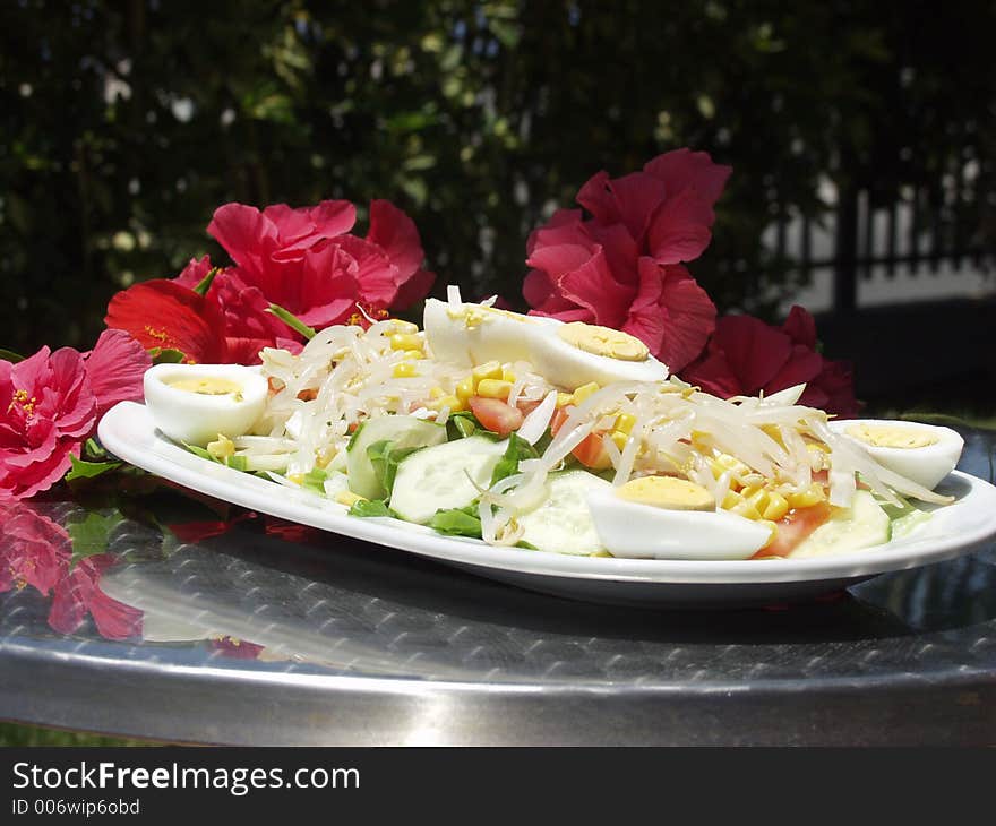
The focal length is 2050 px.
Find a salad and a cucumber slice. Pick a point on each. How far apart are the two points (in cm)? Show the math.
Salad: at (552, 440), depth ≈ 64.9 cm
Cucumber slice: at (444, 476), depth ≈ 65.2 cm
Gap across the image ≈ 3.6 cm
Depth gap = 65.2 − 64.9 = 0.3 cm
Straight-line distance = √(gap across the image² + depth gap²) = √(3.6² + 0.3²) = 3.6 cm
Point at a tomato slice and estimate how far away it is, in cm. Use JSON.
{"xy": [795, 530], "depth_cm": 61.8}
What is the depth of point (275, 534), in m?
0.696
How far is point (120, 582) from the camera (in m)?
0.638
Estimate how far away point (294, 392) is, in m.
0.739
